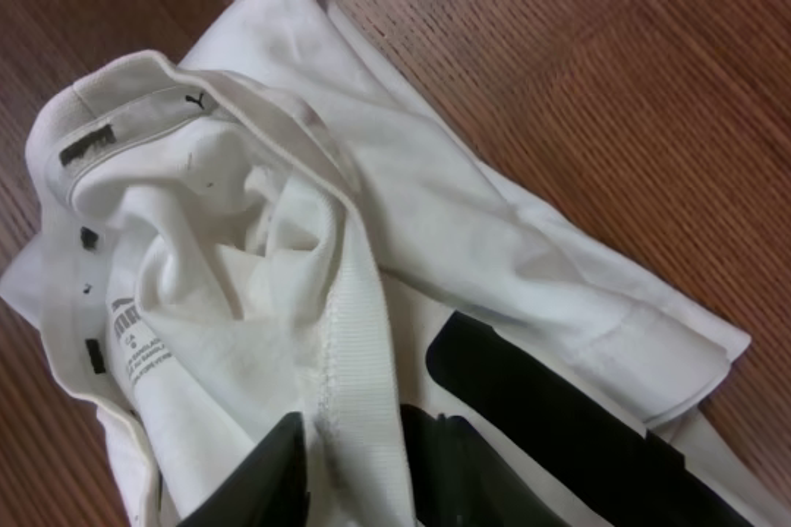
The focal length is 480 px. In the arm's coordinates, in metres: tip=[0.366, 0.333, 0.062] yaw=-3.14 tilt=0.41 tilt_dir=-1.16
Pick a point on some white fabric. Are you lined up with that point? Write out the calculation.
White fabric: pixel (248, 202)
Going straight down, the gripper lands at: (381, 436)
Offset right in the picture ≈ -0.039 m
Offset up in the picture ≈ 0.048 m
Picture right, in the arm's axes = (cos(yaw), sin(yaw)) = (cos(-3.14), sin(-3.14)) = (-1.000, -0.002)
Picture up, in the arm's axes = (-sin(yaw), cos(yaw)) = (0.002, -1.000)
Move = offset right · picture right + offset up · picture up = -0.039 · (-1.000, -0.002) + 0.048 · (0.002, -1.000) = (0.039, -0.048) m
New position = tip + move = (0.366, 0.333) + (0.039, -0.048) = (0.405, 0.285) m
Distance to move = √(0.039² + (-0.048)²) = 0.062 m
Lined up (within 0.02 m)? 0.062 ≥ 0.02, so no
